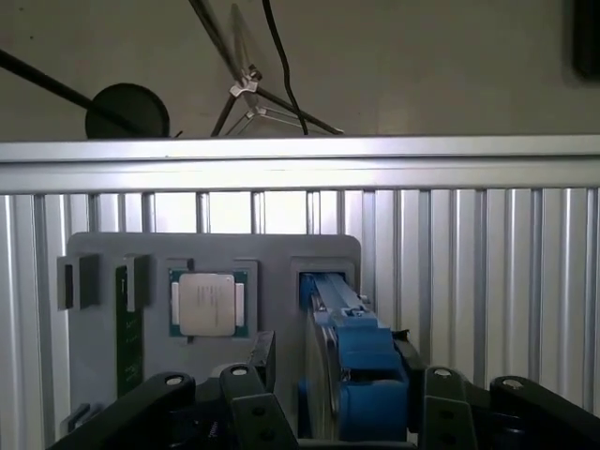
Question: The point at [189, 104] or the point at [533, 279], which one's closer?
Answer: the point at [533, 279]

Question: which one closer to camera, the point at [351, 86] or the point at [215, 245]?
Answer: the point at [215, 245]

Question: Straight-line distance, the point at [351, 86] to the point at [215, 245]? Report lengths in meters. Roughly is fine.
Answer: 0.94 m

Question: Depth reading at the point at [358, 217]? Report lengths in meters. Roughly is fine.
Answer: 0.27 m

Question: Give me the direct distance from the point at [533, 279] to the point at [213, 267]. Report lengths in meters. Roughly is fine.
Answer: 0.23 m

Question: Tell me if the point at [213, 267] is beyond 0.5 m from the camera. (Y/N)
Answer: N

Question: Not the pixel distance, the real one: how far is the point at [552, 186] from the point at [358, 217]? Report lengths in meters. Roughly is fine.
Answer: 0.14 m

